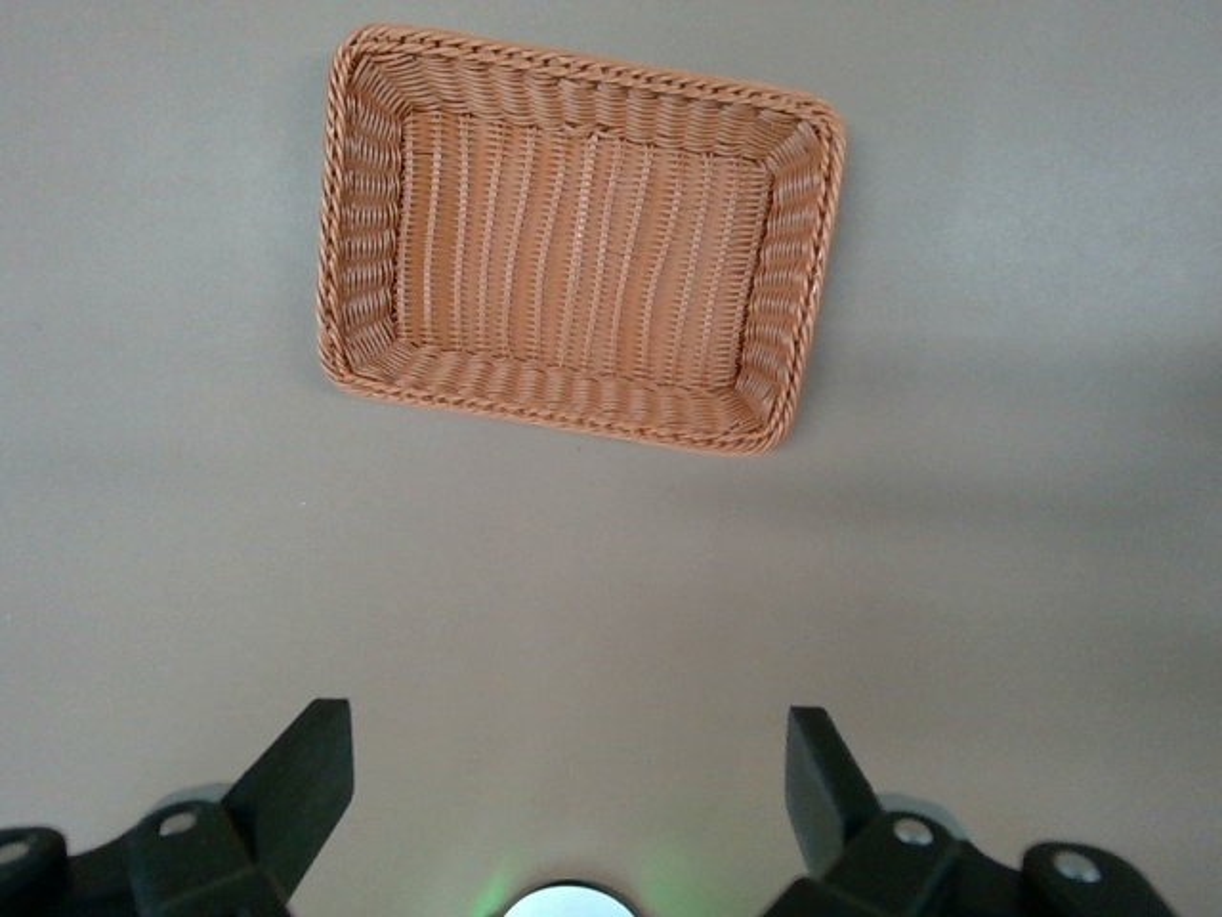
Taking its longest dimension, the brown basket at column 575, row 243 measures about 34.3 cm.
The span of the brown basket at column 575, row 243 from edge to edge is 24.2 cm.
